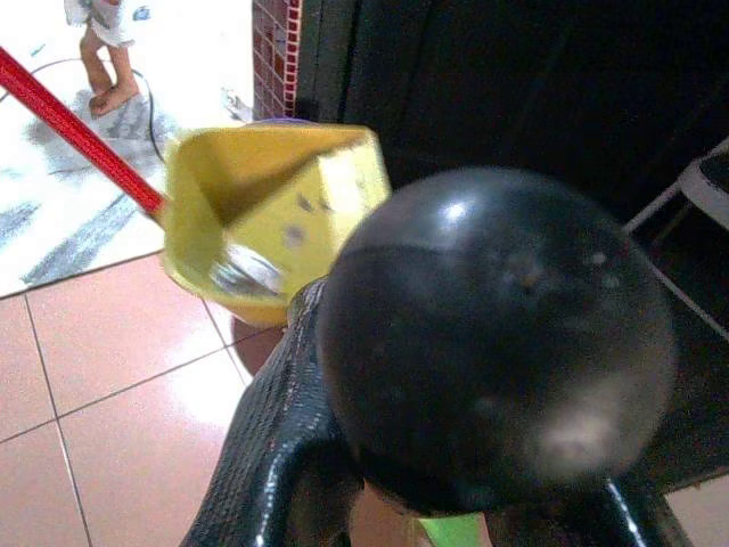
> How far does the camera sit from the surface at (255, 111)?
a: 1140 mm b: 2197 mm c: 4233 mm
a
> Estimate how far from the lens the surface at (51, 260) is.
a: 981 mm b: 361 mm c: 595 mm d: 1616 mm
a
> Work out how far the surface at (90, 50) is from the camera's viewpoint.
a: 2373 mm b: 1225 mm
b
